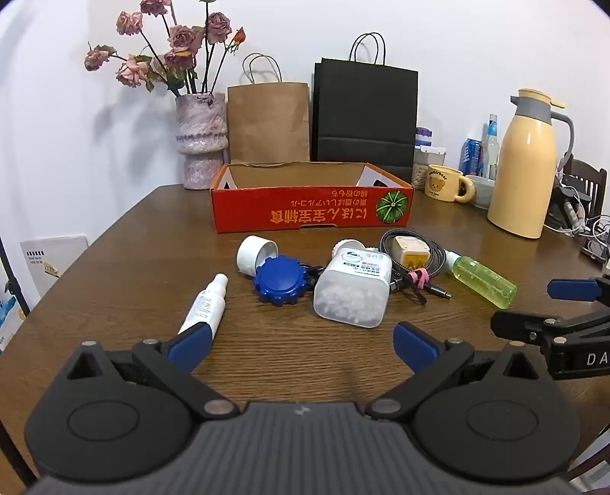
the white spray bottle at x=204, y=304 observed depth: 23.4 centimeters.
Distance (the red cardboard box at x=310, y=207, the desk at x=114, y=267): 30.6 centimeters.
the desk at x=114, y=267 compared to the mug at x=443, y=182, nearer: The desk.
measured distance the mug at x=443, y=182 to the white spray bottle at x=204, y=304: 63.0 centimeters.
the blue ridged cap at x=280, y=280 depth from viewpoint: 27.7 centimeters.
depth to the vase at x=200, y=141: 59.7 centimeters.
